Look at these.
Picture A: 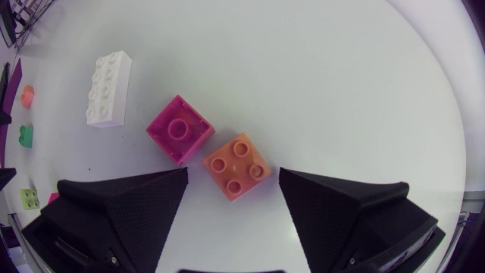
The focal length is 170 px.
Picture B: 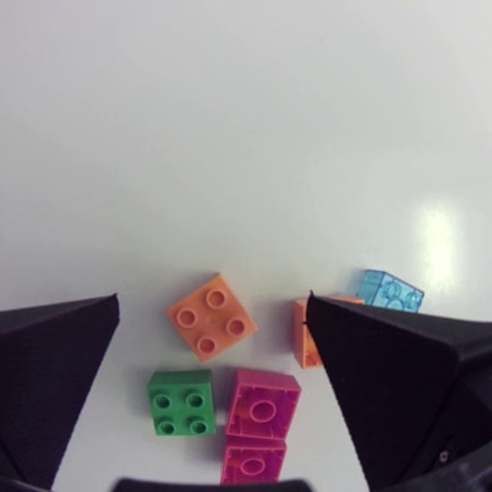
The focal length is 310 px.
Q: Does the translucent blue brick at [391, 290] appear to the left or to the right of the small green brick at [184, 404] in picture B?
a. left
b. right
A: b. right
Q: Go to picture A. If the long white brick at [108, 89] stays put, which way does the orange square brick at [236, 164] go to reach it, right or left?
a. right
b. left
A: b. left
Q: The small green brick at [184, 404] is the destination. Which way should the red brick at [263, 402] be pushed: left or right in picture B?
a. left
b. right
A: a. left
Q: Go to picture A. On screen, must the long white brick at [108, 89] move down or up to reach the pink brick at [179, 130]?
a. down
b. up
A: a. down
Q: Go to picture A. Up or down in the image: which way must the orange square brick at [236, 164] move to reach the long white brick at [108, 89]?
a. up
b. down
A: a. up
